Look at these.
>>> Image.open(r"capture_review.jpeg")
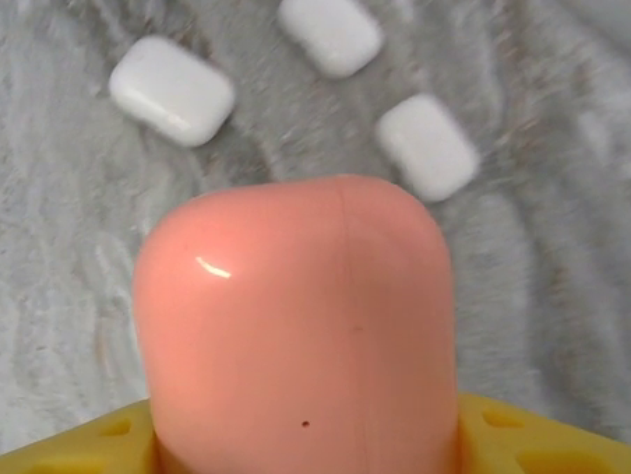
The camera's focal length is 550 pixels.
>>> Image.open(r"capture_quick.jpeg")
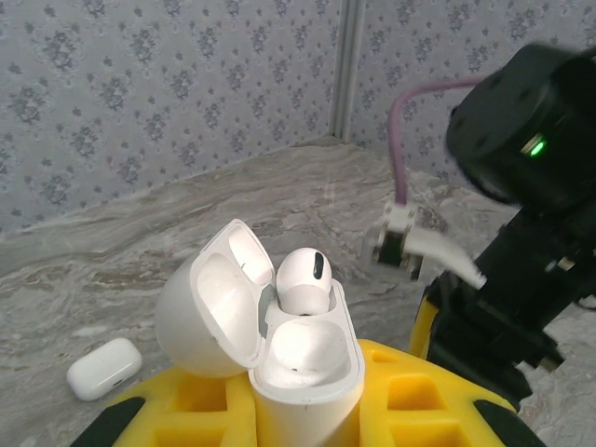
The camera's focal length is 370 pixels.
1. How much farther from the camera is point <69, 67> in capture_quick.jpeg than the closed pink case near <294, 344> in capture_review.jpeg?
438 mm.
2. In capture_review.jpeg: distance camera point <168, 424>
77 mm.
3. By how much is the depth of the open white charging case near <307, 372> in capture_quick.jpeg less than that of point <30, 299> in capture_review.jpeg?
177 mm.
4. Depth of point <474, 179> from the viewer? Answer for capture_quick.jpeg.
189 mm.
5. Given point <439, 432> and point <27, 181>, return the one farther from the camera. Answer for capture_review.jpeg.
Point <27, 181>.
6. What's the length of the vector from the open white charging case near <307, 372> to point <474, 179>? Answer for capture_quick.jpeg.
158 mm.
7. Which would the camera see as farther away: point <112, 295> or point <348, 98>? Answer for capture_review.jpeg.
Point <348, 98>.
